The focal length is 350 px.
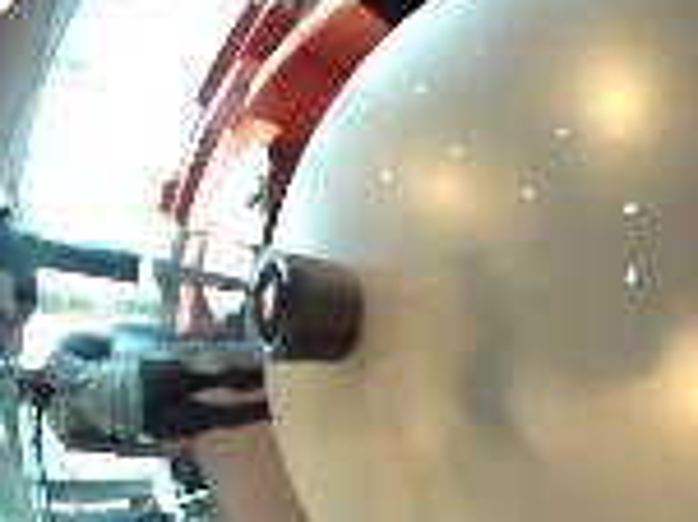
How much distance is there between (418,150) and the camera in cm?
38.3

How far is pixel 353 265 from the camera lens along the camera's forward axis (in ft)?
1.439

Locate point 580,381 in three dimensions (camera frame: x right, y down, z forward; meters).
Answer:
(0.151, 0.087, 0.195)

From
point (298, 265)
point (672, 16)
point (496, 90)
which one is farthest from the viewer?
point (298, 265)

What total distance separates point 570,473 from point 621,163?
0.241 m

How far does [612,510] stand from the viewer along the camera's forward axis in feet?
0.512

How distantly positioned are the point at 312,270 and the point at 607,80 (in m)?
0.338

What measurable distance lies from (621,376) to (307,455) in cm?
44.3

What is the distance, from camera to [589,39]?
23.3 cm

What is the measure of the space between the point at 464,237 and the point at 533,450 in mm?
192

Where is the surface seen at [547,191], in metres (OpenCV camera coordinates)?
(0.150, -0.059, 0.242)

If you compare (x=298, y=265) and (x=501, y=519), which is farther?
(x=298, y=265)

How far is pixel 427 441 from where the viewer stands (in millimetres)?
306

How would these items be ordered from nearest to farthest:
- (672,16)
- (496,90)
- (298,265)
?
(672,16), (496,90), (298,265)

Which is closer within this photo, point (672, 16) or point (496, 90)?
point (672, 16)

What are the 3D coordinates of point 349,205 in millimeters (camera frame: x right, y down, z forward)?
(-2, -70, 472)

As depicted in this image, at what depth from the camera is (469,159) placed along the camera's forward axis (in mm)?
319

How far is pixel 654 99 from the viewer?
17.7cm

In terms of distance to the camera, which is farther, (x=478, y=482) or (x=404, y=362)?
(x=404, y=362)

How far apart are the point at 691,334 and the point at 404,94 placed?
41.8cm

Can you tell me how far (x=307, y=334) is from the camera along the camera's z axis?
1.233 feet

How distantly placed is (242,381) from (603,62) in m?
2.908

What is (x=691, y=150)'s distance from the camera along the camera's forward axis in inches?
5.89
